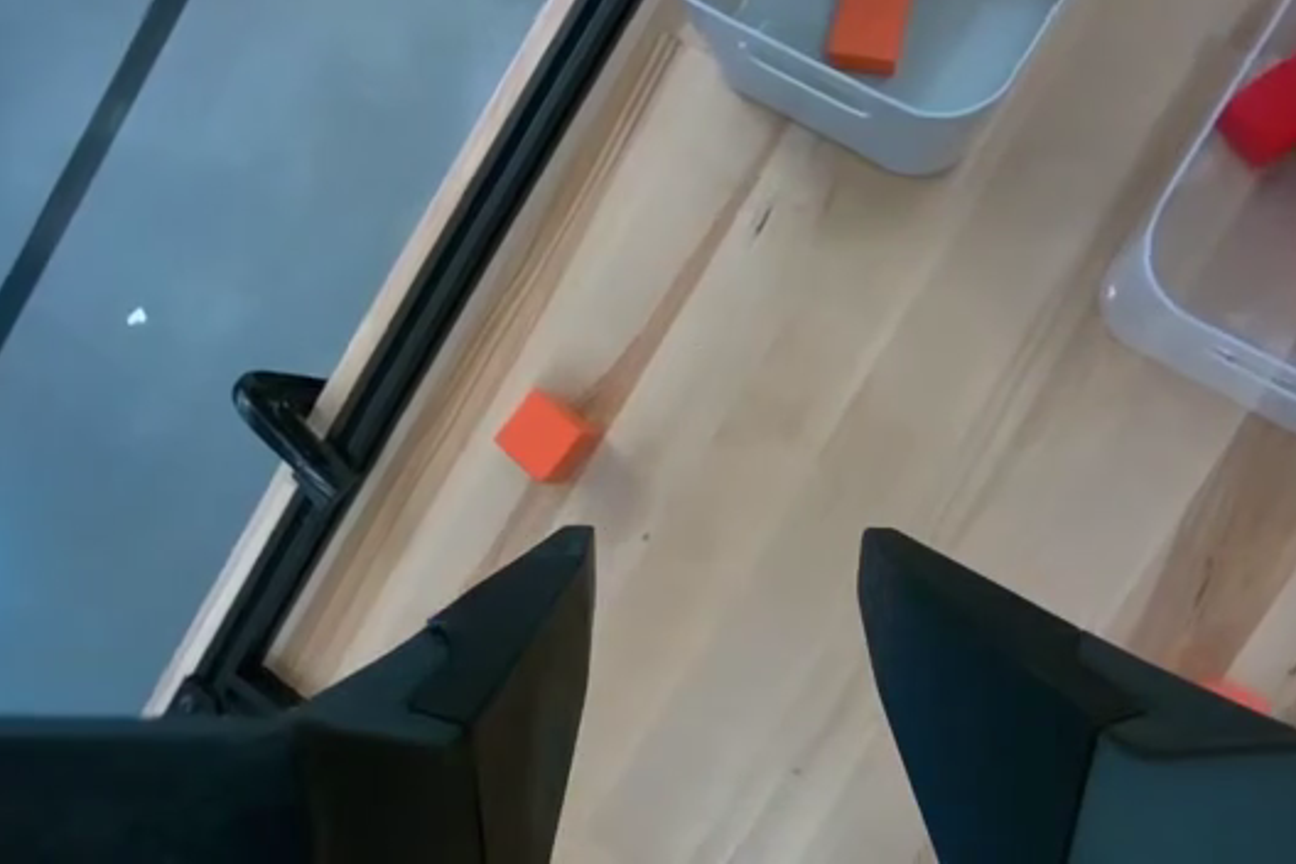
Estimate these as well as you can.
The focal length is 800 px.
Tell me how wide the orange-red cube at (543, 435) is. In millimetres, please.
around 38 millimetres
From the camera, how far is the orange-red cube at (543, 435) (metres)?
around 0.351 metres
